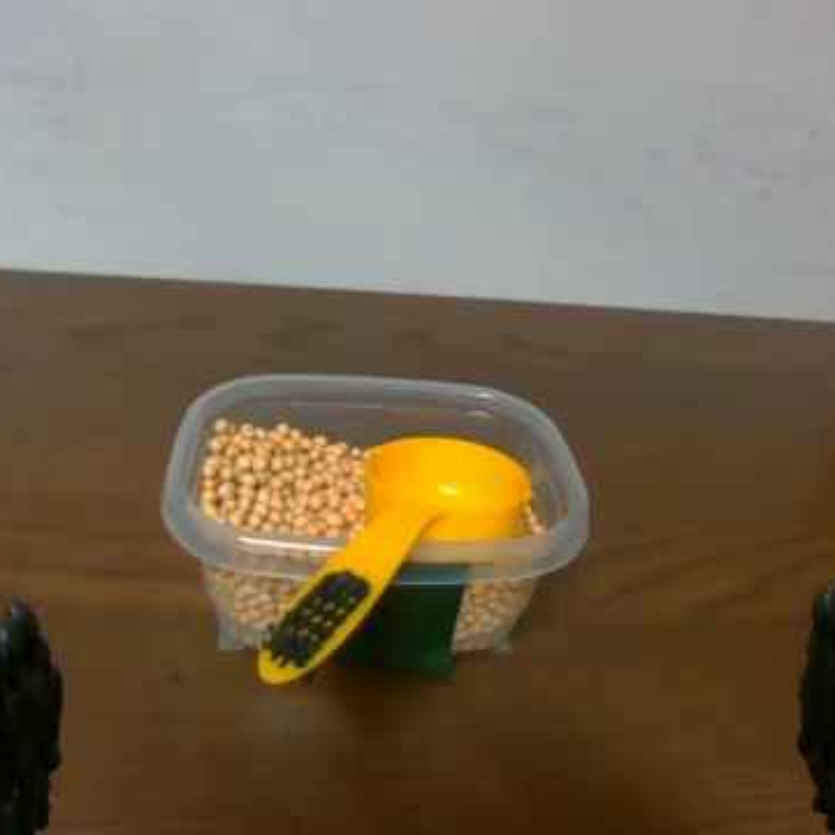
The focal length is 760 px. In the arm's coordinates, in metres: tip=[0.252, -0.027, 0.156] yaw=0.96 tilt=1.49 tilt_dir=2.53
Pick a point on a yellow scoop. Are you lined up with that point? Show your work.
Yellow scoop: at (400, 527)
Going straight down, the gripper lands: below the image
Error right in the image ~ 0.002 m
Error up in the image ~ 0.140 m
Image right, in the arm's axes = (cos(yaw), sin(yaw)) = (cos(0.96), sin(0.96)) = (0.574, 0.819)
Image up, in the arm's axes = (-sin(yaw), cos(yaw)) = (-0.819, 0.574)
Move = error right * image right + error up * image up = 0.002 * (0.574, 0.819) + 0.140 * (-0.819, 0.574) = (-0.114, 0.082) m
New position = tip + move = (0.252, -0.027) + (-0.114, 0.082) = (0.138, 0.055) m
Length of the move = sqrt((-0.114)**2 + 0.082**2) = 0.140 m
Lined up (within 0.02 m)? 0.140 >= 0.02, so no
